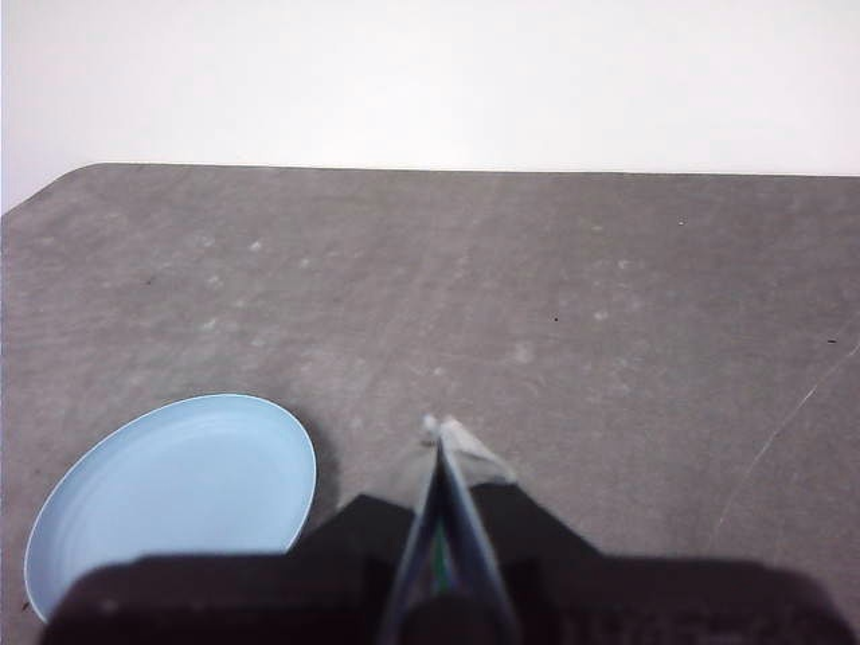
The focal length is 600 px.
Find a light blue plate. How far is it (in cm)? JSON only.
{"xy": [207, 473], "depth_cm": 47.0}
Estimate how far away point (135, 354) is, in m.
0.60
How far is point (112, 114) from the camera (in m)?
0.92
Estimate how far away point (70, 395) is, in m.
0.56
